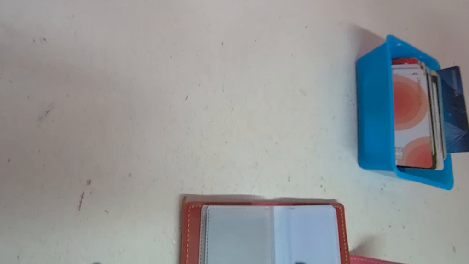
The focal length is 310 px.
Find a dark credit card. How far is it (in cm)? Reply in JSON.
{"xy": [458, 136], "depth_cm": 30.4}
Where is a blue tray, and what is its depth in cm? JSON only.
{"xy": [375, 65], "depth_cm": 30.9}
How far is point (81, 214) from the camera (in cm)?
18.7
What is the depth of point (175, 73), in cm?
23.6
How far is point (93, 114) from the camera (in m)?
0.202
